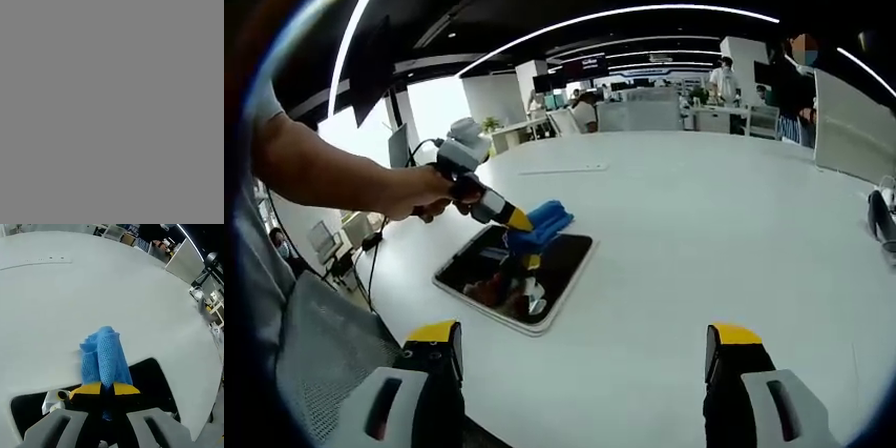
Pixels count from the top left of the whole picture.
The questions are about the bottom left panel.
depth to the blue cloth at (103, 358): 12.6 centimeters.
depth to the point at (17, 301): 13.8 centimeters.
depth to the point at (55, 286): 19.0 centimeters.
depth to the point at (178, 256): 64.0 centimeters.
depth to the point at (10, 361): 9.6 centimeters.
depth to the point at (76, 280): 22.4 centimeters.
